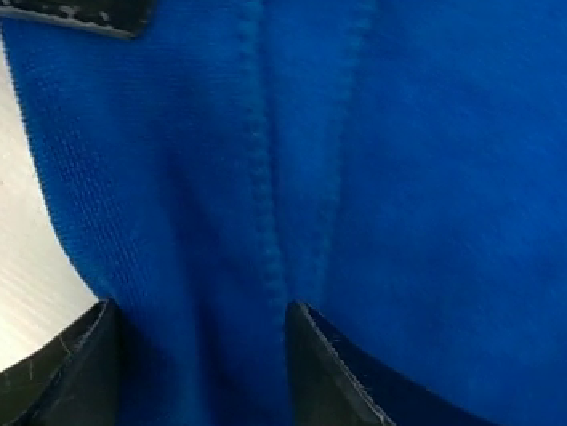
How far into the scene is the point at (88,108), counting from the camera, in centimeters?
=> Approx. 14.0 cm.
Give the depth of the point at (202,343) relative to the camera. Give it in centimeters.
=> Approx. 15.9 cm.
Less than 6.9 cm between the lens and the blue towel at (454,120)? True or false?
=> False.
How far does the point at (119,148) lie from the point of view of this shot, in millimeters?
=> Approx. 144 mm.
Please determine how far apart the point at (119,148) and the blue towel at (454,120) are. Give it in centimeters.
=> Approx. 8.1 cm.
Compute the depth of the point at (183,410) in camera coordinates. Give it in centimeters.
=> Approx. 15.4 cm.
